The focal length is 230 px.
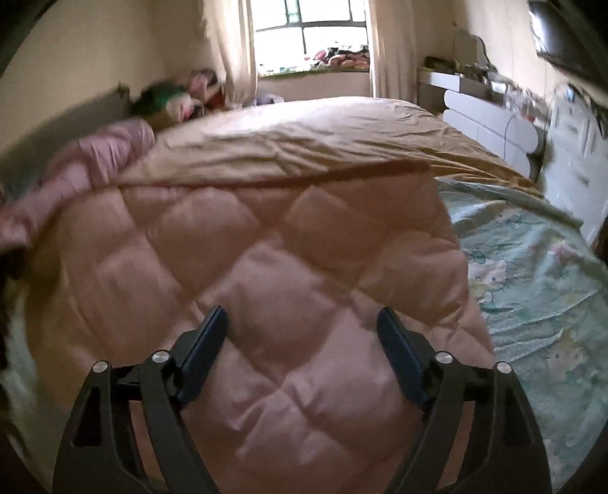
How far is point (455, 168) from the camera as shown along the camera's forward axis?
0.413 metres

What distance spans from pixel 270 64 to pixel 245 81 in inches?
25.21

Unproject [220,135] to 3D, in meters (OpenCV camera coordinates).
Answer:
(-0.337, -0.475, 0.847)

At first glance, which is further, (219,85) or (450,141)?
(219,85)

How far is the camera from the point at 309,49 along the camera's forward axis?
2.105 meters

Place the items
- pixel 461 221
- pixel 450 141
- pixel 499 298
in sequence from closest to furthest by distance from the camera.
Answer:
pixel 499 298 → pixel 461 221 → pixel 450 141

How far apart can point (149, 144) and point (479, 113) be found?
2.102 metres

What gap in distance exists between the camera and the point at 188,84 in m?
1.496

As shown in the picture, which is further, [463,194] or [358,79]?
[358,79]

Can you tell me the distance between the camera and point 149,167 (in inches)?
30.43

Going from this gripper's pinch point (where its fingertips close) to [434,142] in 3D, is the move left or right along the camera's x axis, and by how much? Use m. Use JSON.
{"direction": "right", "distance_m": 0.386}

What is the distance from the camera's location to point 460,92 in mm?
1192

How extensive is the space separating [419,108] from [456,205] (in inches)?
39.73

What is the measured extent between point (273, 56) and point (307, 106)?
2013 millimetres

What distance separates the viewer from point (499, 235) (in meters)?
0.264

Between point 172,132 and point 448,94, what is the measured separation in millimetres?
2215

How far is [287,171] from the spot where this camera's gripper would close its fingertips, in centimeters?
40.7

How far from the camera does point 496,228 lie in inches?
10.81

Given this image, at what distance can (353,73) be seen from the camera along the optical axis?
1.944 meters

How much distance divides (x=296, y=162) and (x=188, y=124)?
1.390 m

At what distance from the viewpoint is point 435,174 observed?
40.7cm

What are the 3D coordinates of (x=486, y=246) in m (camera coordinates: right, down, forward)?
(0.263, -0.005, 0.255)

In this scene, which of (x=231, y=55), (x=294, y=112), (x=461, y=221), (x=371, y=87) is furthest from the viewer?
(x=371, y=87)

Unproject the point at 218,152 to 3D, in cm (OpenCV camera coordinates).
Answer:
(-27.1, -31.7, 67.9)

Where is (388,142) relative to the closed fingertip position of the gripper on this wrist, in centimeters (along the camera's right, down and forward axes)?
(23.4, -32.8, 42.7)
